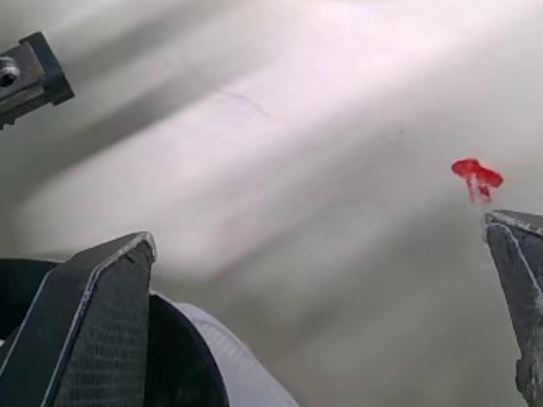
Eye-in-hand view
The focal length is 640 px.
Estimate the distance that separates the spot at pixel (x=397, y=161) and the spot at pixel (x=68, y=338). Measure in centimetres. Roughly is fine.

12 centimetres

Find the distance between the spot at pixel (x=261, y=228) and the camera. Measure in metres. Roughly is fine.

0.17 metres

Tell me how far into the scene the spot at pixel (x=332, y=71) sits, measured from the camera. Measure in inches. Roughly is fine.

8 inches

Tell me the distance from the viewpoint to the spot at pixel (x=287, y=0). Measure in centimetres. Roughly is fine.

21 centimetres

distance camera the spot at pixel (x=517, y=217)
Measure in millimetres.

94 millimetres

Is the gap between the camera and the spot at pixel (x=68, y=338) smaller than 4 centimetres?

No

